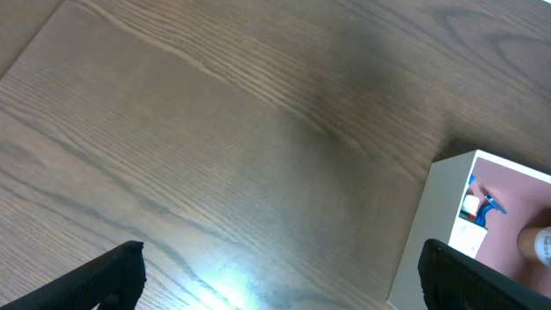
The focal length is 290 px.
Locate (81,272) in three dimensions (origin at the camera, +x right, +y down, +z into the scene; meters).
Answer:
(-0.050, 0.030, 0.073)

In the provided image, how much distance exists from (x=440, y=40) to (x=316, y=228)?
0.330m

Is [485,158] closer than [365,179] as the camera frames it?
Yes

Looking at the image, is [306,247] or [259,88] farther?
[259,88]

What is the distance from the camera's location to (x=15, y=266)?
0.365 meters

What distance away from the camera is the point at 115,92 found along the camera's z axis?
0.408m

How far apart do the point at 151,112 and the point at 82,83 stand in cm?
11.2

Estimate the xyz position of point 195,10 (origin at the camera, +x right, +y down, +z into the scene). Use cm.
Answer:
(-12.1, -21.8, 43.1)

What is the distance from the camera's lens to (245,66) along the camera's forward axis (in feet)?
1.357

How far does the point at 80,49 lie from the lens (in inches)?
16.56

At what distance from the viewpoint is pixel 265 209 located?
37.6 centimetres

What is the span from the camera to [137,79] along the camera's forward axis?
411 mm

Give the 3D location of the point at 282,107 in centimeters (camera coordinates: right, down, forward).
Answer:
(0.9, -6.6, 40.2)

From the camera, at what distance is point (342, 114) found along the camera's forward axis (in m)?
0.400

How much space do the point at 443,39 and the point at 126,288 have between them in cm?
49.2

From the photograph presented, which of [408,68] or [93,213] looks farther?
[408,68]

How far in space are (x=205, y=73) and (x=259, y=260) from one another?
268mm

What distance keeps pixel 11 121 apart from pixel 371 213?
511mm

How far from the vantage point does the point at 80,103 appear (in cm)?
40.5

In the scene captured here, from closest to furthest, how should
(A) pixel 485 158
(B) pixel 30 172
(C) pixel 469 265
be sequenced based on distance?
(C) pixel 469 265, (A) pixel 485 158, (B) pixel 30 172

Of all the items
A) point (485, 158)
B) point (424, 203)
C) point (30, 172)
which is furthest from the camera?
point (30, 172)

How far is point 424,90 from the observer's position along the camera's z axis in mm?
406

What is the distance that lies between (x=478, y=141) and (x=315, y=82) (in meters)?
0.239
